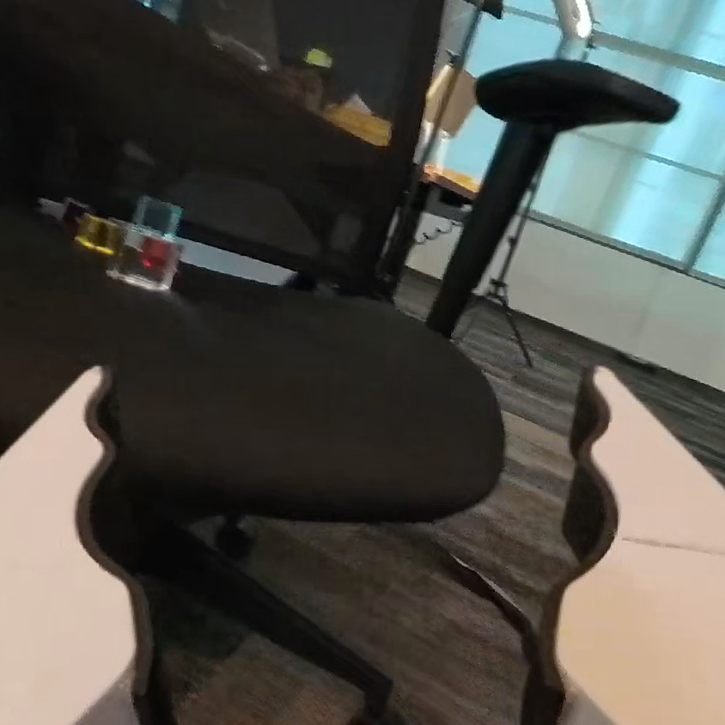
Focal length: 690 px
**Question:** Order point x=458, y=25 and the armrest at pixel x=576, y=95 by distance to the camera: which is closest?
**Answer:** armrest at pixel x=576, y=95

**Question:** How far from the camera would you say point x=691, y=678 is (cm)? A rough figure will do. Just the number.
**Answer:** 7

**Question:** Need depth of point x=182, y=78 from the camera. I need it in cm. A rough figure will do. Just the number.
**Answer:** 75

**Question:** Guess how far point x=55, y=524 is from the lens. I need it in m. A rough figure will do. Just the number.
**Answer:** 0.09

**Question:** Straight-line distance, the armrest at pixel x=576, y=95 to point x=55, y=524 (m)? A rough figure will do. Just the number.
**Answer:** 0.55

